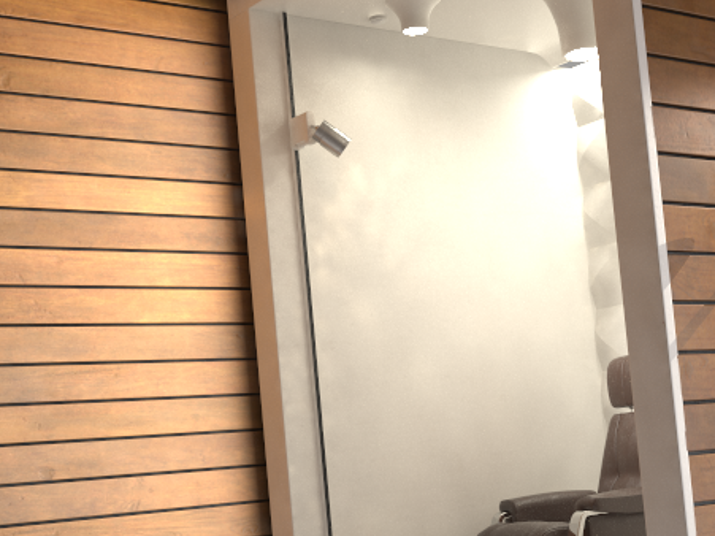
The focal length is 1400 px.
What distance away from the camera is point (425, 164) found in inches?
226

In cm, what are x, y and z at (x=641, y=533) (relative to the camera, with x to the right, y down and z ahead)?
(100, 94, 488)

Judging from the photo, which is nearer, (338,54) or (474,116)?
(338,54)

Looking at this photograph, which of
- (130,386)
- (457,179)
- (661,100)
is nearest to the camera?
(661,100)

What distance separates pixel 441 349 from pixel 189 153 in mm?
1261

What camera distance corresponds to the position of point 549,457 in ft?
19.3

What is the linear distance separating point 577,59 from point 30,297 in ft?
7.19

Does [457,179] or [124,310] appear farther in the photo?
[457,179]

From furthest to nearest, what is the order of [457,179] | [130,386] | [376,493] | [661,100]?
[457,179] > [376,493] > [130,386] > [661,100]

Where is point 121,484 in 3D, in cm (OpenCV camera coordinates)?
(-83, 76, 490)

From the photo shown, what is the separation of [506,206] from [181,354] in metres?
1.62

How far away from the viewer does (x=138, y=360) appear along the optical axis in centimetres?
505

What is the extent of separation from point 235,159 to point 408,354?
1006mm

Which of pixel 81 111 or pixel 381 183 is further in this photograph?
pixel 381 183

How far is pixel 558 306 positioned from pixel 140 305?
192 cm

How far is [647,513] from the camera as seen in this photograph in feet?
12.1

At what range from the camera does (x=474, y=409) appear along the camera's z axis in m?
5.67

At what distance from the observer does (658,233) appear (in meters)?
3.70

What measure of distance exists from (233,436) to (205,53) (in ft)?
4.78

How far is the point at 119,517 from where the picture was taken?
4877mm

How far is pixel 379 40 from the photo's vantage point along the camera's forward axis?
18.7 ft

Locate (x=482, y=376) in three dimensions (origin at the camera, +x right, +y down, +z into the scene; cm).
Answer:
(51, 45, 573)

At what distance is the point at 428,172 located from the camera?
226 inches
